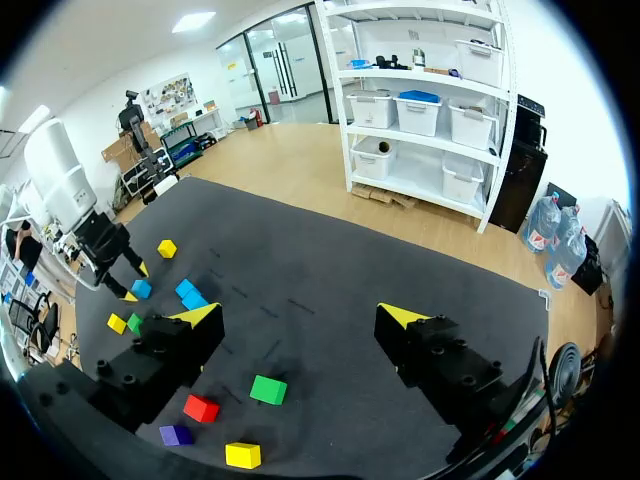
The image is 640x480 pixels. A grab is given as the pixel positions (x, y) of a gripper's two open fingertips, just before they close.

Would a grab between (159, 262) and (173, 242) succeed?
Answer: Yes

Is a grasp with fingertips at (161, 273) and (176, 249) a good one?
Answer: No

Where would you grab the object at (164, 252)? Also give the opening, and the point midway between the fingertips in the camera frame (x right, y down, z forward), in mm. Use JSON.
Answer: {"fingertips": [[161, 264], [178, 239]], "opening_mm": 78, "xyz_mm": [-320, 44, 421]}

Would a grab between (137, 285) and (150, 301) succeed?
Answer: Yes

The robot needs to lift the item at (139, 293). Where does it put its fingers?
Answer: [[138, 303], [148, 281]]

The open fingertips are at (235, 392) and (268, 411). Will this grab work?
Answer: No

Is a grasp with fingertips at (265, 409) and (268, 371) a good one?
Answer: Yes

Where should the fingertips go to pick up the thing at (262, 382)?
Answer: [[247, 406], [301, 374]]

